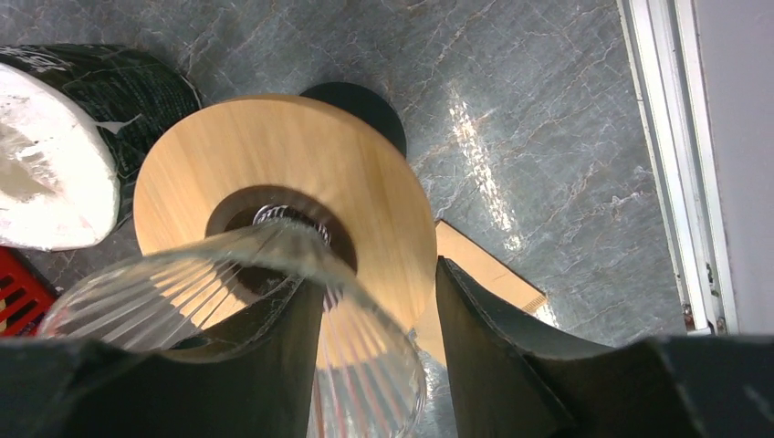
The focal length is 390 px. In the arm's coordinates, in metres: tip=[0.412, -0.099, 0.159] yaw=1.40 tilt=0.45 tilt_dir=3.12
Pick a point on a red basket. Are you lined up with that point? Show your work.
Red basket: pixel (25, 298)
Where the gripper would land: (379, 266)
Offset right in the image ≈ -0.317 m
Offset up in the image ≈ -0.122 m
Image right, in the arm's axes = (cos(yaw), sin(yaw)) = (cos(1.40), sin(1.40)) = (0.170, 0.985)
Image up, in the arm's axes = (-sin(yaw), cos(yaw)) = (-0.985, 0.170)
Move = offset right * image right + offset up * image up = -0.317 * (0.170, 0.985) + (-0.122) * (-0.985, 0.170) = (0.066, -0.333) m
Goal = tip + move = (0.412, -0.099) + (0.066, -0.333) = (0.478, -0.432) m
Length of the move = sqrt(0.066^2 + (-0.333)^2) = 0.339 m
Lined up (within 0.02 m)? 0.339 >= 0.02, so no
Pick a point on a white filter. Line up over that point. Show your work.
White filter: pixel (57, 166)
Where the gripper would land: (379, 266)
Offset right in the image ≈ -0.156 m
Offset up in the image ≈ 0.026 m
Image right, in the arm's axes = (cos(yaw), sin(yaw)) = (cos(1.40), sin(1.40)) = (0.170, 0.985)
Image up, in the arm's axes = (-sin(yaw), cos(yaw)) = (-0.985, 0.170)
Move = offset right * image right + offset up * image up = -0.156 * (0.170, 0.985) + 0.026 * (-0.985, 0.170) = (-0.052, -0.149) m
Goal = tip + move = (0.412, -0.099) + (-0.052, -0.149) = (0.360, -0.248) m
Length of the move = sqrt((-0.052)^2 + (-0.149)^2) = 0.158 m
Lined up to begin with (within 0.02 m)? 0.158 >= 0.02, so no
